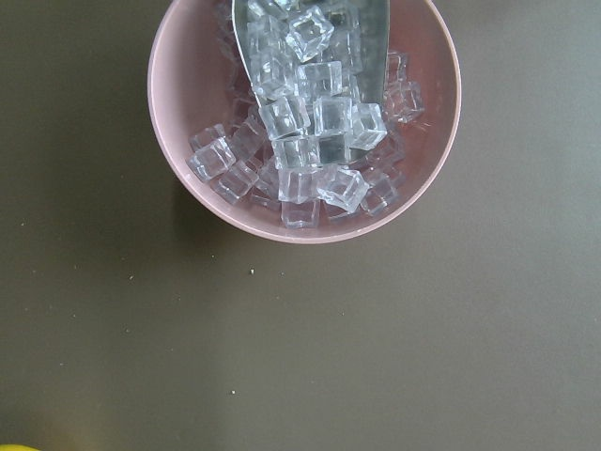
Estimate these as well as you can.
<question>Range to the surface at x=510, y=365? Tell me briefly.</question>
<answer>Looks like 37.1 cm.</answer>
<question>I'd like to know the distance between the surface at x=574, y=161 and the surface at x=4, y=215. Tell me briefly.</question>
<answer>Around 48.5 cm.</answer>
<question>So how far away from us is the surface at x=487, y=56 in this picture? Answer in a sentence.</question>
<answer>The camera is 38.2 cm from the surface at x=487, y=56.</answer>
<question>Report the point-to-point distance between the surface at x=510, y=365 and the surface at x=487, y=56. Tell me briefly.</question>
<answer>Looks like 26.9 cm.</answer>
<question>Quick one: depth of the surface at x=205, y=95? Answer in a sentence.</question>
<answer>I'd say 33.0 cm.</answer>
